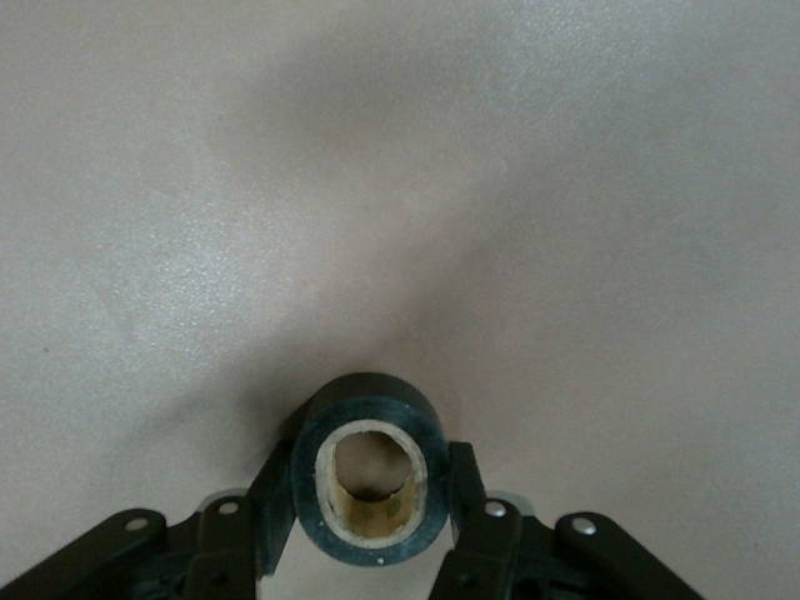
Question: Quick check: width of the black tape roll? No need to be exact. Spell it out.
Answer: four centimetres

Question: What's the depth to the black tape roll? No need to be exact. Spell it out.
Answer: fourteen centimetres

